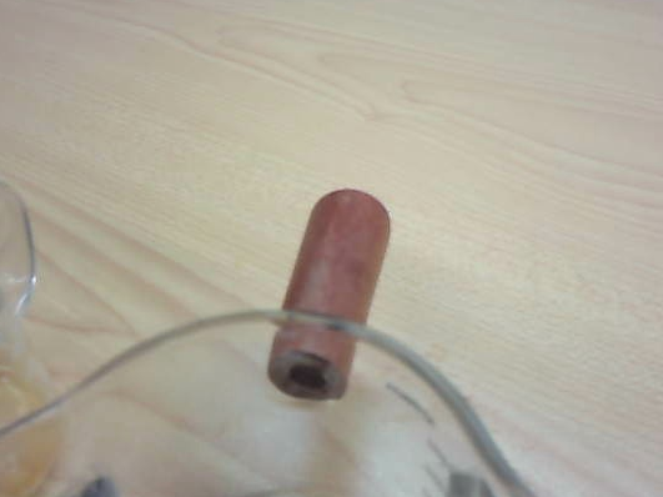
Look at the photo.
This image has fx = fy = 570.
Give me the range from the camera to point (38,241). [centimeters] 18 cm from the camera.
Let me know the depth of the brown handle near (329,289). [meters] Maybe 0.10 m.
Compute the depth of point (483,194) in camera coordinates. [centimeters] That's 20 cm.
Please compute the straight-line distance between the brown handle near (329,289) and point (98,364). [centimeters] About 8 cm.
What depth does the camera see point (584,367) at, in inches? That's 6 in.
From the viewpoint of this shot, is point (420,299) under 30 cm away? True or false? True.
